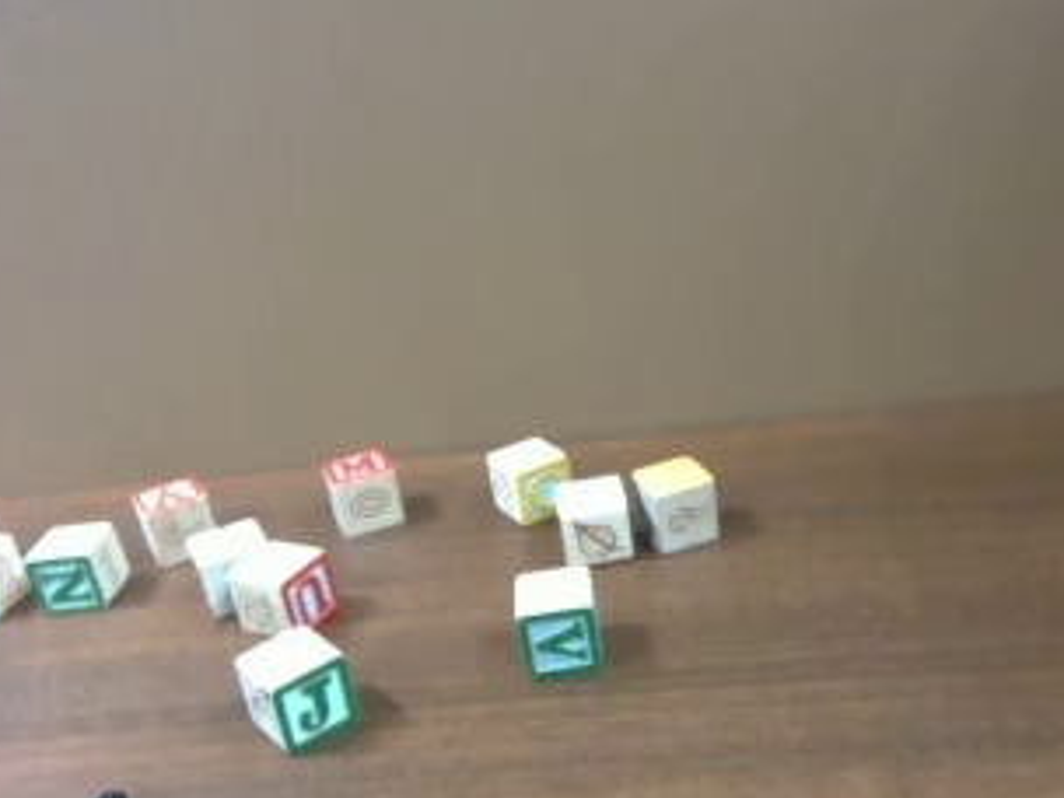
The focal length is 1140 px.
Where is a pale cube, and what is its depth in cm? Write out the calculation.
Pixel: (673, 484)
Edge pixels: (667, 463), (693, 543)
Size in the image = sqrt((693 - 667)^2 + (543 - 463)^2) = 84 px
Real size ≈ 3.8 cm
Distance from the camera = focal length * real size / size in the image = 1140 * 3.8 / 84 = 51.6 cm
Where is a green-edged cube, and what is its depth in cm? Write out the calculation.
Pixel: (299, 687)
Edge pixels: (273, 637), (326, 744)
Size in the image = sqrt((326 - 273)^2 + (744 - 637)^2) = 119 px
Real size ≈ 4.5 cm
Distance from the camera = focal length * real size / size in the image = 1140 * 4.5 / 119 = 43.1 cm
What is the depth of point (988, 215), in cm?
60.0
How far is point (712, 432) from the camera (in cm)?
63.6
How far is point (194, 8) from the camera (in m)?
0.542
